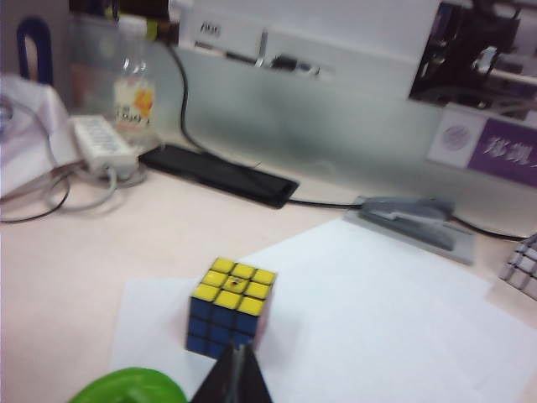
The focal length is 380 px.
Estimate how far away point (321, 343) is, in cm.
34.7
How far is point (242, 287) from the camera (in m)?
0.312
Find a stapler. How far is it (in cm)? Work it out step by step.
Position in the image: (416, 222)
Edges: (407, 242), (423, 198)
Apparent span = sqrt((423 - 407)^2 + (242 - 198)^2) = 47 px
True span ≈ 6.5 cm
Distance from the camera = focal length * true span / apparent span = 380 * 6.5 / 47 = 52.6 cm
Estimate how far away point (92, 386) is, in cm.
21.2
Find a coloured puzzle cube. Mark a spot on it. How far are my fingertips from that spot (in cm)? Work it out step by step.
Where the fingertips would meet: at (237, 348), depth ≈ 9.6 cm
Coloured puzzle cube: at (230, 301), depth ≈ 29.6 cm
Ahead = object depth - fingertip depth = 29.6 - 9.6 = 20.0 cm
Right of the fingertips ≈ -2.4 cm
Down from the fingertips ≈ 4.2 cm
Total distance = sqrt(ahead^2 + right^2 + down^2) = sqrt(20.0^2 + (-2.4)^2 + 4.2^2) = 20.6 cm
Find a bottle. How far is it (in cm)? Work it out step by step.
Position in the image: (135, 86)
Edges: (114, 86), (153, 83)
Apparent span = sqrt((153 - 114)^2 + (86 - 83)^2) = 39 px
True span ≈ 6.0 cm
Distance from the camera = focal length * true span / apparent span = 380 * 6.0 / 39 = 58.5 cm
